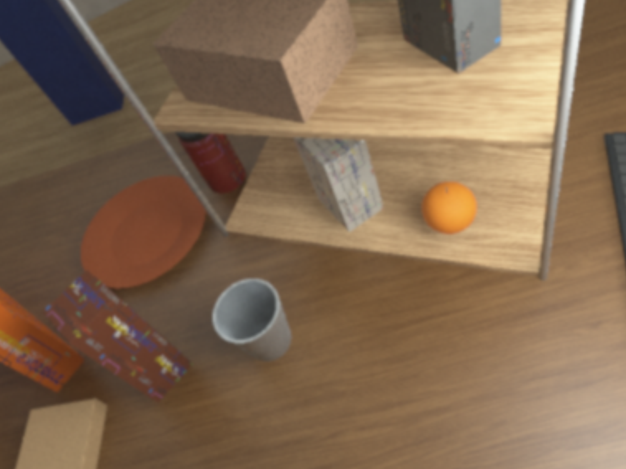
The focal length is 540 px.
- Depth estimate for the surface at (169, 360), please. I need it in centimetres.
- 73.0 cm
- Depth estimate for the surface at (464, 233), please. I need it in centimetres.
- 76.2 cm
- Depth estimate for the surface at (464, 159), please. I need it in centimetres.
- 83.7 cm
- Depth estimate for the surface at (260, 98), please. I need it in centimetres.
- 61.8 cm
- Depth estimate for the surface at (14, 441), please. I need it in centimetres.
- 77.8 cm
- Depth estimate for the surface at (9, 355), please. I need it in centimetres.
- 71.9 cm
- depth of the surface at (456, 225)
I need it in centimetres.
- 72.6 cm
